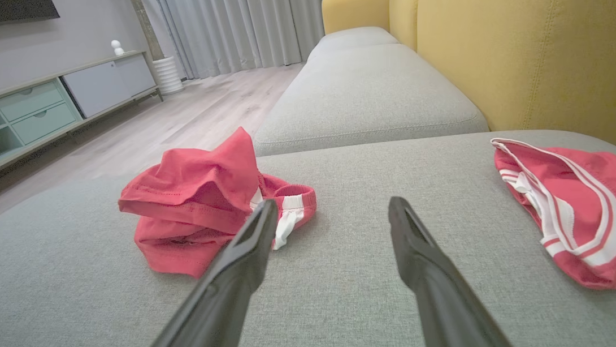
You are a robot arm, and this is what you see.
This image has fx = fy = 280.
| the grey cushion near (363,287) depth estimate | 0.22 meters. |
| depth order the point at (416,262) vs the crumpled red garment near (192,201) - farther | The crumpled red garment near (192,201). |
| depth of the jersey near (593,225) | 0.20 meters. |
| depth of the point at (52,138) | 1.92 meters. |
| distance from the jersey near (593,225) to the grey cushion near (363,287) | 0.20 meters. |
